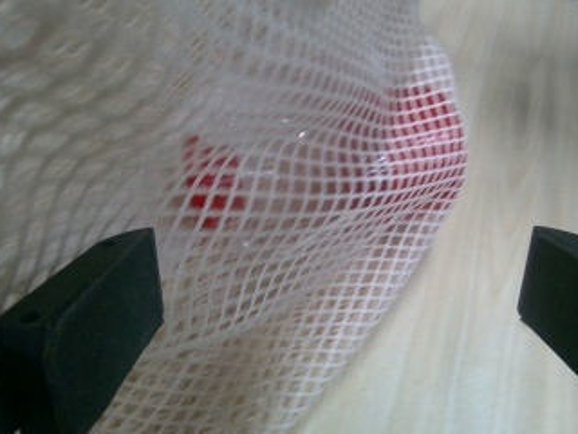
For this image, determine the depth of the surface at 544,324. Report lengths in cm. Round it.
8 cm.
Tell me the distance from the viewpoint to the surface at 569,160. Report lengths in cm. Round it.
28 cm.
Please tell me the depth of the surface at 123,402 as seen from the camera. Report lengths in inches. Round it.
6 in.
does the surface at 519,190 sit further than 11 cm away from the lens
Yes.
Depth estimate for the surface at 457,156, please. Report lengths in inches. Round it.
10 in.
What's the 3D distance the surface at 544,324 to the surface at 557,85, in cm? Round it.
33 cm.
